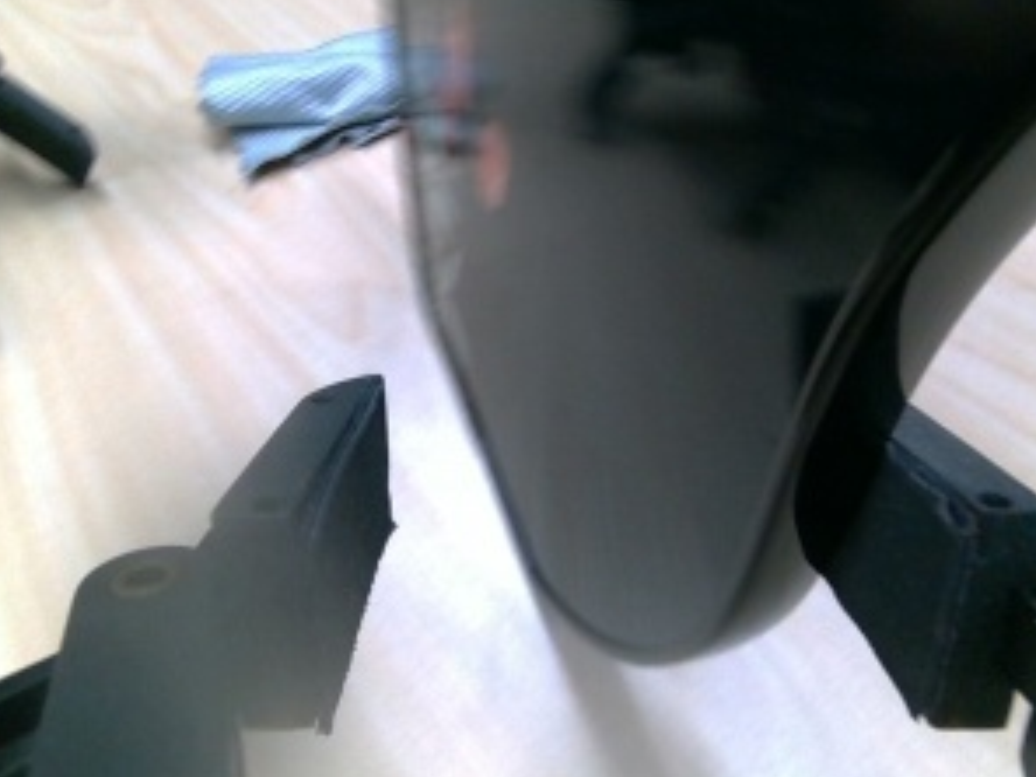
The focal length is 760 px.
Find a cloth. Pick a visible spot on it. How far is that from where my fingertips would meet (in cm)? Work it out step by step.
Where the fingertips would meet: pixel (583, 442), depth ≈ 11.2 cm
Cloth: pixel (306, 103), depth ≈ 29.4 cm
Forward = object depth - fingertip depth = 29.4 - 11.2 = 18.2 cm
Right of the fingertips ≈ -9.3 cm
Down from the fingertips ≈ -11.8 cm
Total distance = √(forward² + right² + down²) = √(18.2² + (-9.3)² + (-11.8)²) = 23.6 cm
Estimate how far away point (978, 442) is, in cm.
19.2
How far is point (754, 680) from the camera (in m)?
0.160
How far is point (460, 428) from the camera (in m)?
0.205
